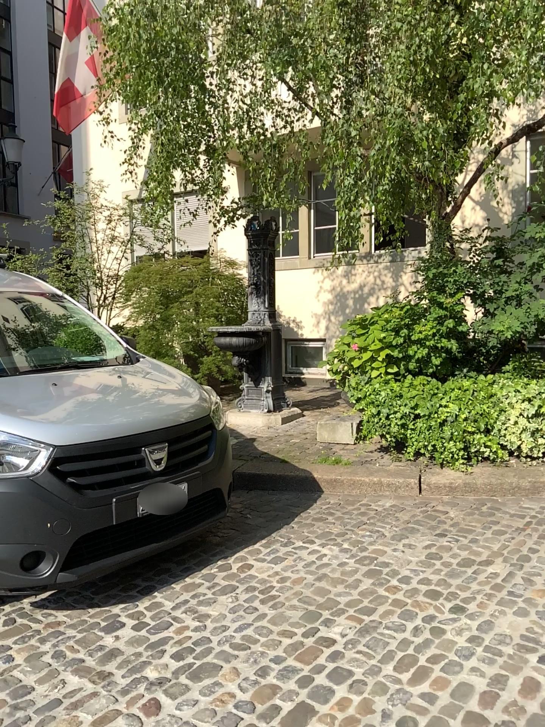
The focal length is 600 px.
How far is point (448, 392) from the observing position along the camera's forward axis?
15.2 ft

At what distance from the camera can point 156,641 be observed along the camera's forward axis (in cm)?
246

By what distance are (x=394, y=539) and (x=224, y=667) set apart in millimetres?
1441

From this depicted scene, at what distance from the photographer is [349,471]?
4723mm

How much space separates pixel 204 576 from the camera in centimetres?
304

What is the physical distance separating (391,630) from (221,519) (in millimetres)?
1584

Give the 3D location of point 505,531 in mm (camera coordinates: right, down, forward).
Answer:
(1323, 969, 3453)

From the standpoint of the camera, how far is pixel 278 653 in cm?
235

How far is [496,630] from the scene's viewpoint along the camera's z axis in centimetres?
244

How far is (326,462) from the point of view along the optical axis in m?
4.97

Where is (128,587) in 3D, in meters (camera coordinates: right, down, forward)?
(-0.71, 1.10, 2.93)

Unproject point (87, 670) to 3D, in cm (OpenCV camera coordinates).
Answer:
(-70, 117, 229)

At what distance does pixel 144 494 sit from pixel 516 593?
176 cm

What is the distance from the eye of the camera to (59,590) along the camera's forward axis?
2.90 meters

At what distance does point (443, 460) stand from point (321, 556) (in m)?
1.77

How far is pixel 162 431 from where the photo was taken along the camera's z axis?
9.75 feet
